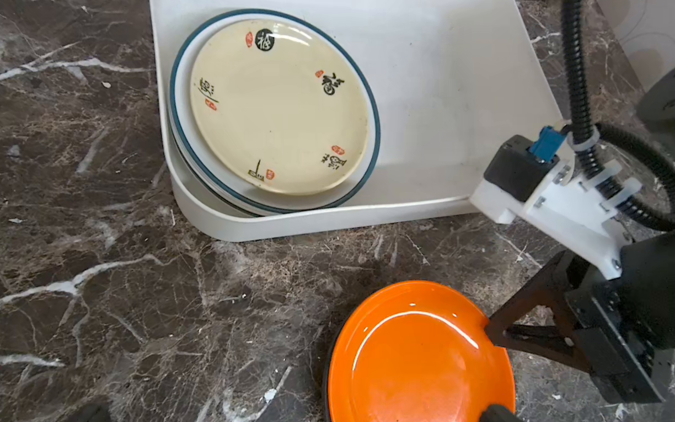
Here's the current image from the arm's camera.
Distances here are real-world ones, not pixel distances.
How far is the point at column 121, row 308 located from the point at column 98, row 148? A rough figure will do. Say it as you would aloud.
Five inches.
How far is the point at column 98, row 148 from where the picture was taken? A rough figure will do. Say it as you would aloud.
Eleven inches.
Tell me the distance from the camera to the point at column 169, row 205. A rough figure will do. Say it as you would aloud.
Eleven inches.
Can you tell how far the point at column 490, row 384 is from the camera? A rough figure will do. Say it as you would aloud.
Thirteen inches.
So how far away from us is the point at column 381, row 373 in this picture? A rough figure will do. Say it as you would aloud.
Twelve inches.
Estimate the distance from the camera to the point at column 210, row 97. A rough figure will do. Say it as you would aloud.
Eleven inches.
